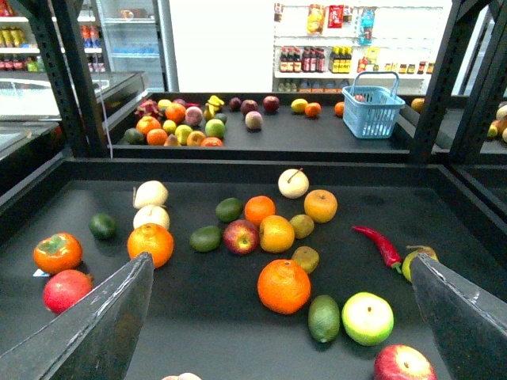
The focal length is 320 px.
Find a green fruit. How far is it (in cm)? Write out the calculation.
Position in the image: (323, 317)
Edges: (324, 295), (324, 343)
Size in the image = 343 − 295 = 48 px
Actual size ≈ 7.9 cm
Depth = focal length × actual size ÷ size in the image = 320 × 7.9 ÷ 48 = 52.7 cm
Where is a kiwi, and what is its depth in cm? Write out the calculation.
Position in the image: (306, 258)
Edges: (296, 248), (316, 266)
Size in the image = √((316 − 296)² + (266 − 248)²) = 27 px
Actual size ≈ 5.6 cm
Depth = focal length × actual size ÷ size in the image = 320 × 5.6 ÷ 27 = 66.4 cm
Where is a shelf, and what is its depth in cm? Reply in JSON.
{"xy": [198, 324], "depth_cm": 57.1}
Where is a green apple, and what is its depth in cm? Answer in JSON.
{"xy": [367, 317], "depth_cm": 53.0}
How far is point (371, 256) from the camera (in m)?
0.722
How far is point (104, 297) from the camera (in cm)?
7.8
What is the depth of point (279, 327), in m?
0.567
